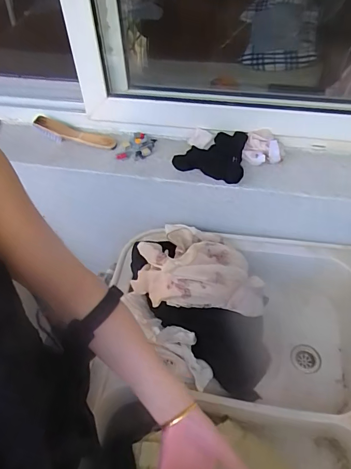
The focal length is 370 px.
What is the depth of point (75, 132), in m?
0.858
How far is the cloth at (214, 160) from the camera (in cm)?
81.4
